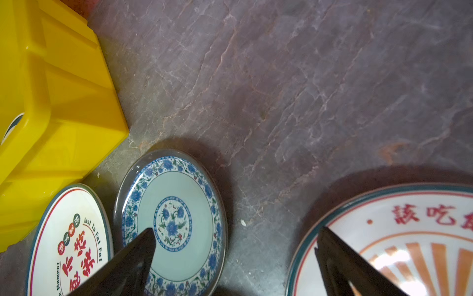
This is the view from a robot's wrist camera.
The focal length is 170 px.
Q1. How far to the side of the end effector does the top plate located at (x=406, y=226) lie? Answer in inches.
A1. Right: 4.5 inches

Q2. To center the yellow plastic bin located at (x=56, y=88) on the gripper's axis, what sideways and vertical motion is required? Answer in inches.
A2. Left: 6.9 inches; up: 2.3 inches

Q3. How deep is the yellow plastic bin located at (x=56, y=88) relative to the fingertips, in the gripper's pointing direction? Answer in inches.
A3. 4.3 inches

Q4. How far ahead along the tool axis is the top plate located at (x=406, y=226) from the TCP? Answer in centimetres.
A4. 1.1 centimetres

